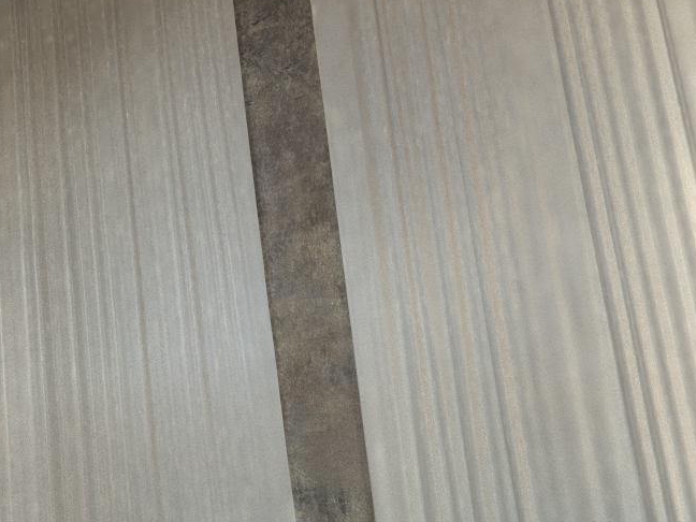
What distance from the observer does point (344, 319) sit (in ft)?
33.1

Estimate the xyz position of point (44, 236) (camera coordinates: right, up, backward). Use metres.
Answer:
(-3.75, 0.30, -11.58)

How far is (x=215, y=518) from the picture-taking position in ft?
32.4

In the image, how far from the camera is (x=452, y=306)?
9.49 metres

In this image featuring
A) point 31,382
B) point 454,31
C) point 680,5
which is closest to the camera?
point 680,5

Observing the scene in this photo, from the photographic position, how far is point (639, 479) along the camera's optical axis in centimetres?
860

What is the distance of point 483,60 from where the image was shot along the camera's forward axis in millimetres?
10063

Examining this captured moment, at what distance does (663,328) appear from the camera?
28.8 ft

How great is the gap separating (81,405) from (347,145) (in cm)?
428

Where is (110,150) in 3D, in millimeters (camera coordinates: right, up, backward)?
(-2894, 1332, -11505)

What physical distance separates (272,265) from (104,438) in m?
2.77

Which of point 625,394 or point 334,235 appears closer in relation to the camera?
point 625,394

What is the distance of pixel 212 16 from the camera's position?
11428mm

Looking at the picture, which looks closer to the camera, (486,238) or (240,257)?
(486,238)

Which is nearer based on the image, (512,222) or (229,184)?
(512,222)

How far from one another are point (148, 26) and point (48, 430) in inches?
198

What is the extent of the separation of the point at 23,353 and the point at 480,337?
5608 mm

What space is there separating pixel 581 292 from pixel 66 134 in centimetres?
662

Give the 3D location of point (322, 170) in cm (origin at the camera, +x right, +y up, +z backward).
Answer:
(-29, 100, -1061)

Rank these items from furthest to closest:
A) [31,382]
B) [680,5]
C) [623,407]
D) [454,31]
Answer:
[31,382], [454,31], [680,5], [623,407]

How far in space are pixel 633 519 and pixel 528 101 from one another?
13.8 feet

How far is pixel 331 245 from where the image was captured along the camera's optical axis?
34.0 ft

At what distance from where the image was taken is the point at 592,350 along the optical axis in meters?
8.97
